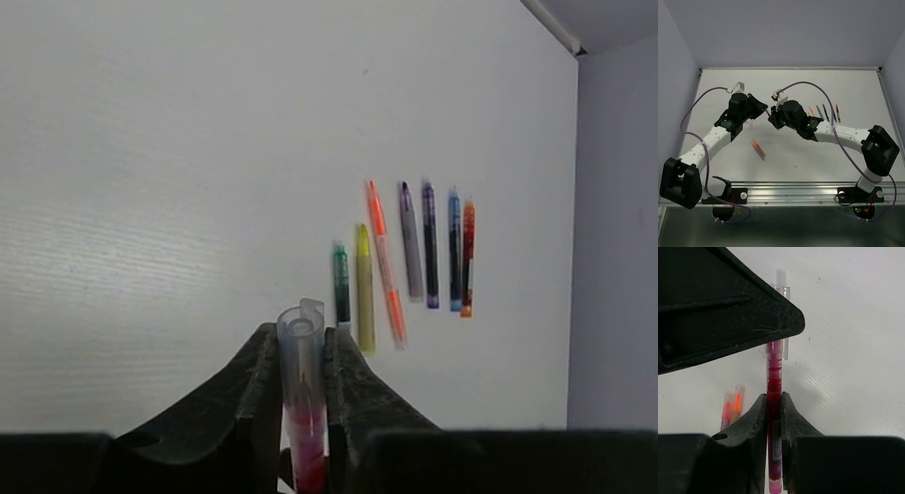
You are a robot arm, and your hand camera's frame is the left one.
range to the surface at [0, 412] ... 24.3 cm.
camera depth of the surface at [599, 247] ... 76.4 cm.
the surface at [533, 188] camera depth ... 65.9 cm.
